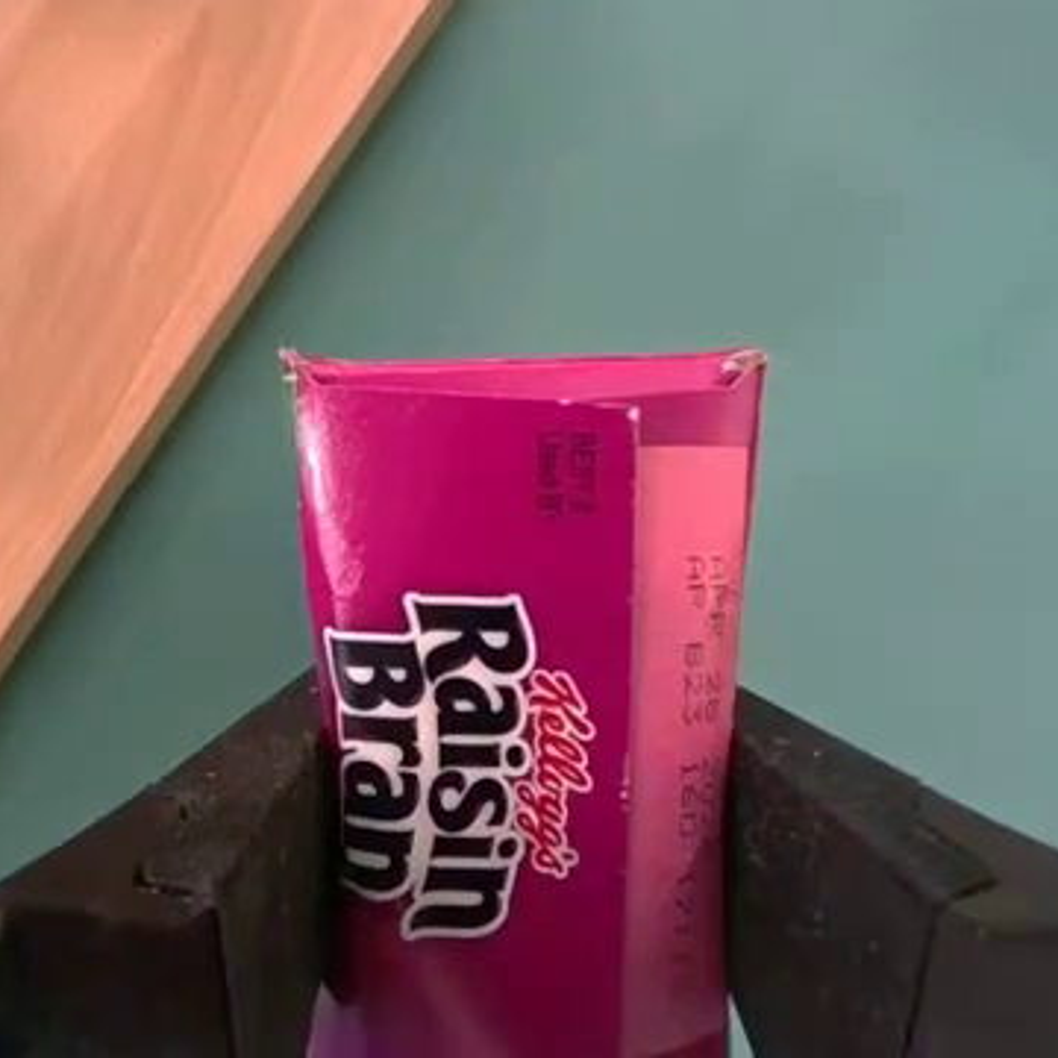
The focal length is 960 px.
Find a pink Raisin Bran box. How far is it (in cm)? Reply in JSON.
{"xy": [527, 486], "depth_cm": 7.7}
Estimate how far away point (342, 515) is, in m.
0.080
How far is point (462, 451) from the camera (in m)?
0.077
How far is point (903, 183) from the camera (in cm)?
25.9
